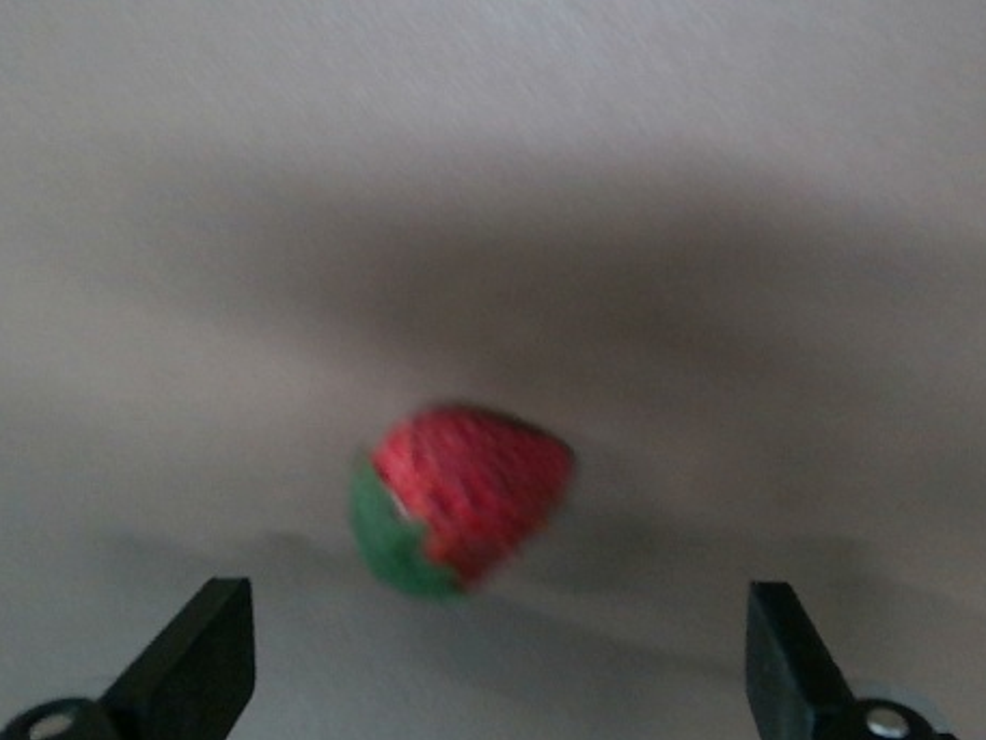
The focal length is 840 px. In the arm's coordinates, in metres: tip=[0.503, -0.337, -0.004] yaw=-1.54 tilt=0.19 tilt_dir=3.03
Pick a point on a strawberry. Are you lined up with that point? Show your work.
Strawberry: at (458, 484)
Spot straight below the gripper: (502, 599)
Error right in the picture ≈ -0.005 m
Error up in the picture ≈ 0.033 m
Picture right, in the arm's axes = (cos(yaw), sin(yaw)) = (cos(-1.54), sin(-1.54)) = (0.031, -1.000)
Picture up, in the arm's axes = (-sin(yaw), cos(yaw)) = (1.000, 0.031)
Move = error right · picture right + error up · picture up = -0.005 · (0.031, -1.000) + 0.033 · (1.000, 0.031) = (0.033, 0.006) m
Target = tip + move = (0.503, -0.337) + (0.033, 0.006) = (0.536, -0.331) m
Length of the move = √(0.033² + 0.006²) = 0.034 m
Lined up (within 0.02 m)? 0.034 ≥ 0.02, so no
